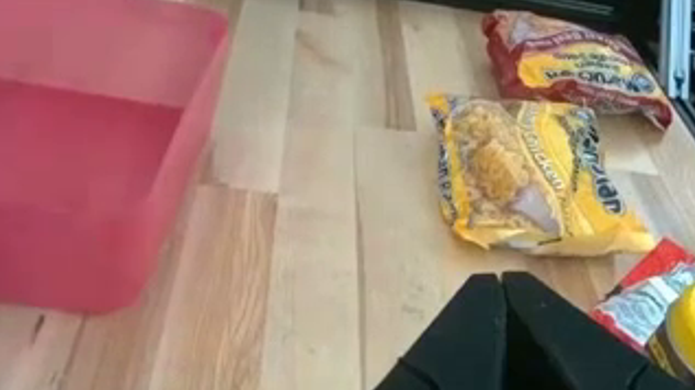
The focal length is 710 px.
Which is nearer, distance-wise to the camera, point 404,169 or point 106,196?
point 106,196

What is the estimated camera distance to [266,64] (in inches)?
20.51

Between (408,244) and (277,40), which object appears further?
(277,40)

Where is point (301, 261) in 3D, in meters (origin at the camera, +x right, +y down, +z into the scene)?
(-0.022, 0.034, 0.371)

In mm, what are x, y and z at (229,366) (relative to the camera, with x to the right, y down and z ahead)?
(-50, 74, 317)

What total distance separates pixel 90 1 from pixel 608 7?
0.48m

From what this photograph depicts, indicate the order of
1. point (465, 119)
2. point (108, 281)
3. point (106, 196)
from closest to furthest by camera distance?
1. point (108, 281)
2. point (106, 196)
3. point (465, 119)

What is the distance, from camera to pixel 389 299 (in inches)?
14.17

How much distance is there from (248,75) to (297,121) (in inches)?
2.38

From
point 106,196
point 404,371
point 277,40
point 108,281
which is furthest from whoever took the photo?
point 277,40

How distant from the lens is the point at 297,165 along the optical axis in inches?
17.07

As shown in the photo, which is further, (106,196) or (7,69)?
(7,69)

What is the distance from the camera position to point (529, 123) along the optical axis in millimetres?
425

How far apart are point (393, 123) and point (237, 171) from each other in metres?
0.12

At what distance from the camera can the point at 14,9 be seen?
42.8 cm

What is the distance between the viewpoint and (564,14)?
0.66m

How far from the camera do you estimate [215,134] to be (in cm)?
44.5

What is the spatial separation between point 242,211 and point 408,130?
14.2 centimetres

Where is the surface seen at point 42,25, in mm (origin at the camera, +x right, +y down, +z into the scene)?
(-173, -98, 433)

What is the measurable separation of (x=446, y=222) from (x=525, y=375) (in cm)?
33.0

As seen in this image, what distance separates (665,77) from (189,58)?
404mm

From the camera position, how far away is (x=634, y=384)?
0.07 m

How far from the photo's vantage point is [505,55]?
53.4 centimetres
